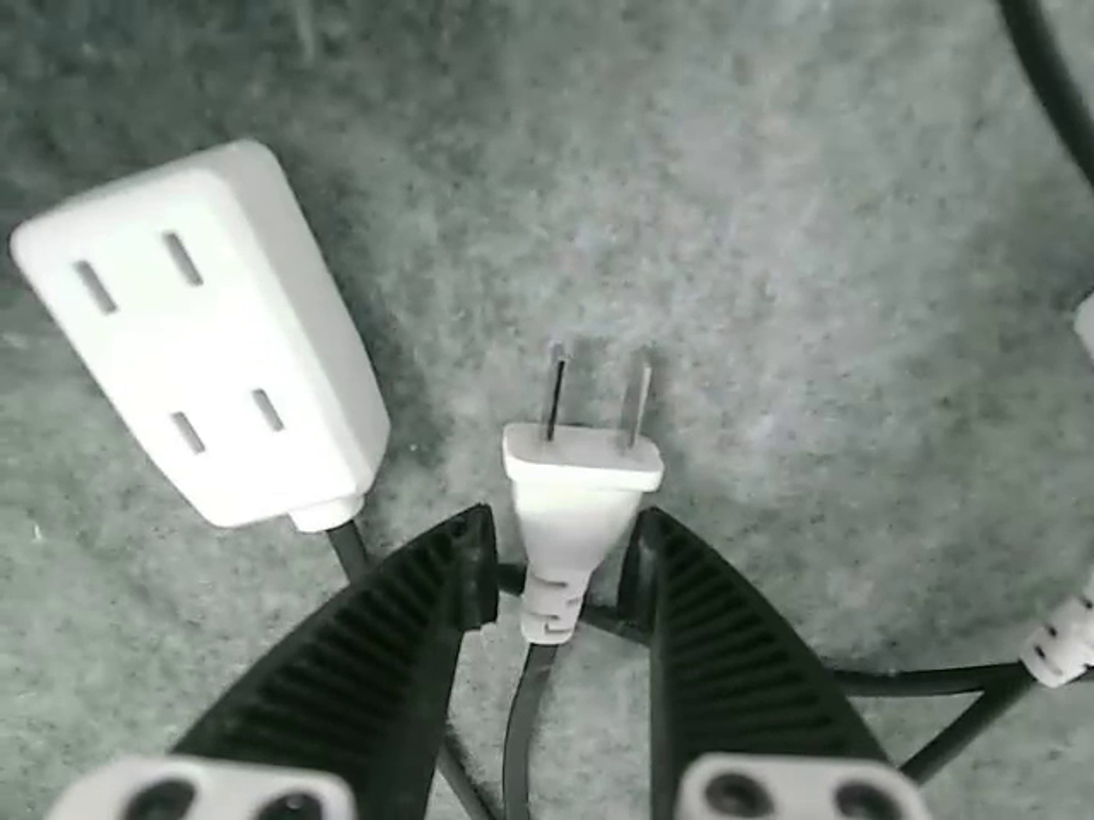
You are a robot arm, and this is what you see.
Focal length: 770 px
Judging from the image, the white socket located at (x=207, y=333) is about 4.9 centimeters long.
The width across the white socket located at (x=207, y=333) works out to 3.3 centimeters.
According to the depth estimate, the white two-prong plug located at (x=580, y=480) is 11.6 centimeters from the camera.
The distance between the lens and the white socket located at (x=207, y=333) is 9.8 centimeters.
